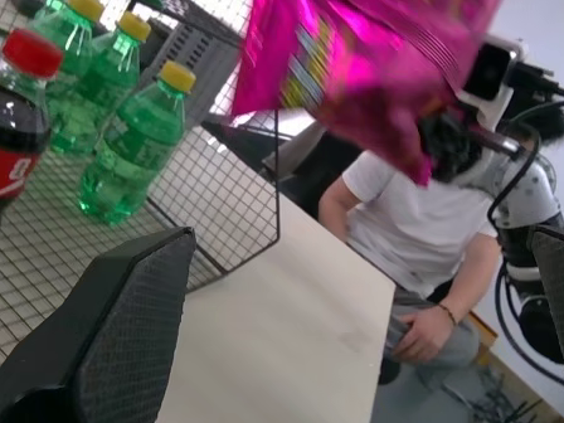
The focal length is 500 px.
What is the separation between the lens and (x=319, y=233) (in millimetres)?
808

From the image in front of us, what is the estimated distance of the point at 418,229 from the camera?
1.16 meters

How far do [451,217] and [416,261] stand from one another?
0.461 feet

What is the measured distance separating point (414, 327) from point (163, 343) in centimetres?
98.6

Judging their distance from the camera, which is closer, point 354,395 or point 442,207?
point 354,395

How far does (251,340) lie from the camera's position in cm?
45.3

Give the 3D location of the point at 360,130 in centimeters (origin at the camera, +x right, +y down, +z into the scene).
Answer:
(3.9, -4.0, 24.4)

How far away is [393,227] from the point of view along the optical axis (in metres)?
1.19

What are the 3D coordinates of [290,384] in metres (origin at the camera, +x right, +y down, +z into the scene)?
(0.007, 0.151, 0.436)

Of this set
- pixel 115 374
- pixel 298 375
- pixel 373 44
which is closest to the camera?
pixel 115 374

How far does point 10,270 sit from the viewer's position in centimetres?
35.0

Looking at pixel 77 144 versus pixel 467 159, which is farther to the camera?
pixel 77 144

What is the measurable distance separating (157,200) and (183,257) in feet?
1.51

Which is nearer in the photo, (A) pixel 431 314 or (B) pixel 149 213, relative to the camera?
(B) pixel 149 213

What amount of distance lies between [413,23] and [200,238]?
0.37 metres

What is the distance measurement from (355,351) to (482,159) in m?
0.27

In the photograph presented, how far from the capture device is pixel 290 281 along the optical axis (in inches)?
23.48

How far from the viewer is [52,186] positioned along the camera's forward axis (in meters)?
0.46

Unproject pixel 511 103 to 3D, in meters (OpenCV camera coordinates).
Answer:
(0.185, -0.087, 0.384)

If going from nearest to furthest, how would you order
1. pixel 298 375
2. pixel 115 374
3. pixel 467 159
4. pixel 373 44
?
pixel 115 374 < pixel 373 44 < pixel 467 159 < pixel 298 375

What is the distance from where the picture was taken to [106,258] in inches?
3.23

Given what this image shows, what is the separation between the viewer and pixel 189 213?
56.7 cm

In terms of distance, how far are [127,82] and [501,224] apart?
0.39m
